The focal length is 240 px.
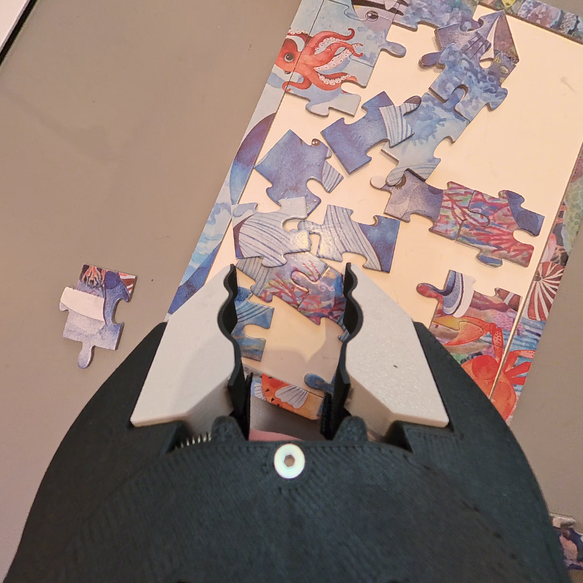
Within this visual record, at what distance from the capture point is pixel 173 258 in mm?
152

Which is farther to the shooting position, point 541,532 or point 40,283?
point 40,283

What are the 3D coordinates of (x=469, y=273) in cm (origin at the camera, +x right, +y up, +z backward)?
(11.2, 1.1, -15.3)

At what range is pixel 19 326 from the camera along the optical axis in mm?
149

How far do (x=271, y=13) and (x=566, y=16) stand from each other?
195 millimetres

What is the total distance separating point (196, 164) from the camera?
15.5 centimetres

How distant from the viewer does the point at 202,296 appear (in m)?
0.11

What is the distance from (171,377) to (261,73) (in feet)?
0.62

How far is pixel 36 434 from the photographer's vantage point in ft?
0.48

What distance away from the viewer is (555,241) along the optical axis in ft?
0.51

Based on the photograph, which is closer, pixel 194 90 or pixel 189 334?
pixel 189 334

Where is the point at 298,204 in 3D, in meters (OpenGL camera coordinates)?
(0.005, 0.055, -0.155)

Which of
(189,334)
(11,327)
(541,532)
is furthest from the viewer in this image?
(11,327)

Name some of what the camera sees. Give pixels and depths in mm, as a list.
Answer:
- puzzle tray (448, 148): 157 mm
- orange octopus (318, 59): 160 mm
- grey-brown counter (126, 158): 155 mm

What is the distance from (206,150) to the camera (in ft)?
0.51

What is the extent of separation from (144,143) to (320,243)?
128 millimetres

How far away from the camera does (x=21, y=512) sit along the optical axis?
143 millimetres

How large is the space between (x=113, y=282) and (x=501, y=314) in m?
0.24
